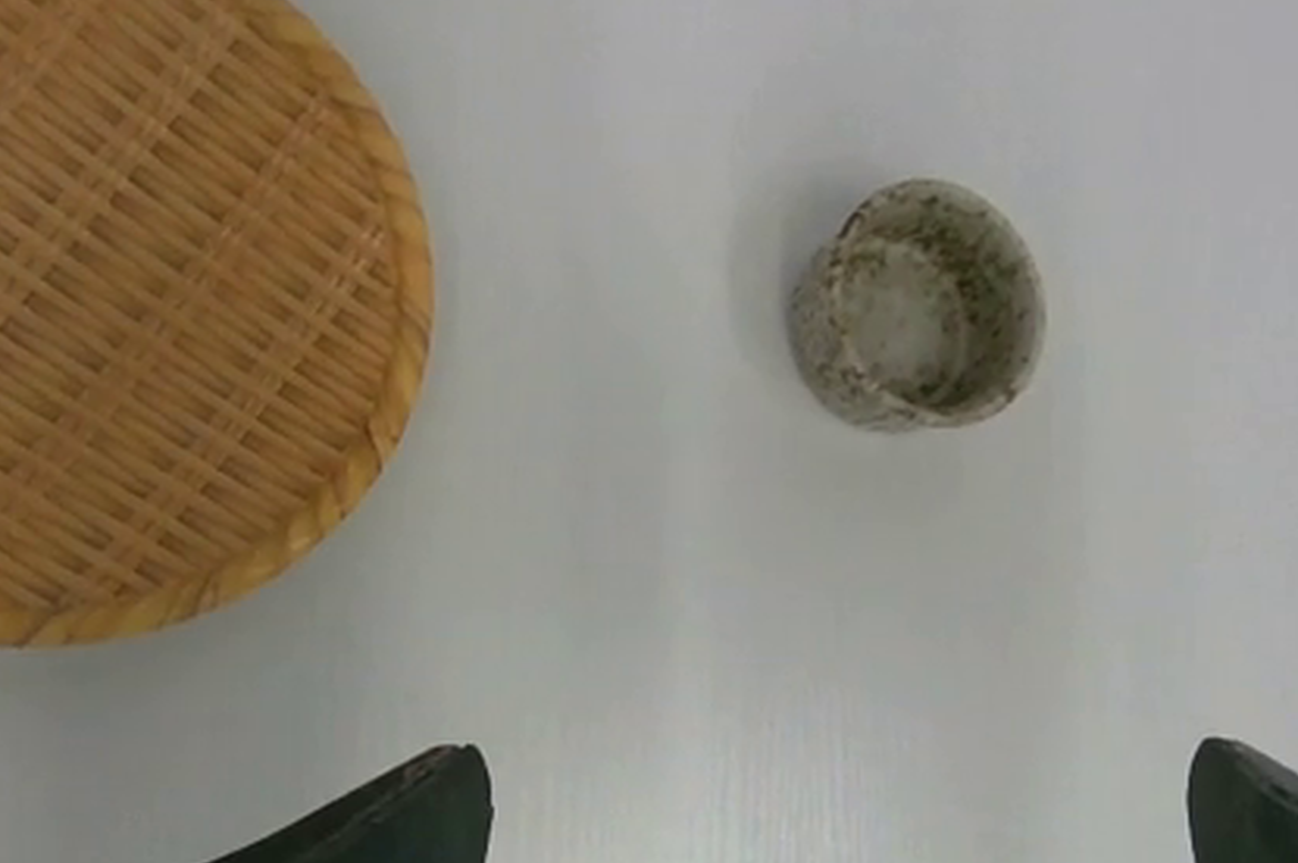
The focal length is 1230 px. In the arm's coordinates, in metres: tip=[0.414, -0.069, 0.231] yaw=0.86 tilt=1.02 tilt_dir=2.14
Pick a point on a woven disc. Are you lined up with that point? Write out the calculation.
Woven disc: at (117, 239)
Spot straight below the gripper: (522, 744)
Gap right in the image: about -0.104 m
Gap up in the image: about 0.123 m
Image right, in the arm's axes = (cos(yaw), sin(yaw)) = (cos(0.86), sin(0.86)) = (0.652, 0.758)
Image up, in the arm's axes = (-sin(yaw), cos(yaw)) = (-0.758, 0.652)
Move = gap right * image right + gap up * image up = -0.104 * (0.652, 0.758) + 0.123 * (-0.758, 0.652) = (-0.161, 0.001) m
New position = tip + move = (0.414, -0.069) + (-0.161, 0.001) = (0.253, -0.068) m
Length of the move = sqrt((-0.161)^2 + 0.001^2) = 0.161 m
Lined up (within 0.02 m)? 0.161 >= 0.02, so no
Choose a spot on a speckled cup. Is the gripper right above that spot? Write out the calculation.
Speckled cup: at (917, 314)
Spot straight below the gripper: (522, 744)
Gap right in the image: about 0.120 m
Gap up in the image: about 0.136 m
Image right, in the arm's axes = (cos(yaw), sin(yaw)) = (cos(0.86), sin(0.86)) = (0.652, 0.758)
Image up, in the arm's axes = (-sin(yaw), cos(yaw)) = (-0.758, 0.652)
Move = gap right * image right + gap up * image up = 0.120 * (0.652, 0.758) + 0.136 * (-0.758, 0.652) = (-0.025, 0.180) m
New position = tip + move = (0.414, -0.069) + (-0.025, 0.180) = (0.389, 0.111) m
Length of the move = sqrt((-0.025)^2 + 0.180^2) = 0.182 m
Lined up (within 0.02 m)? 0.182 >= 0.02, so no
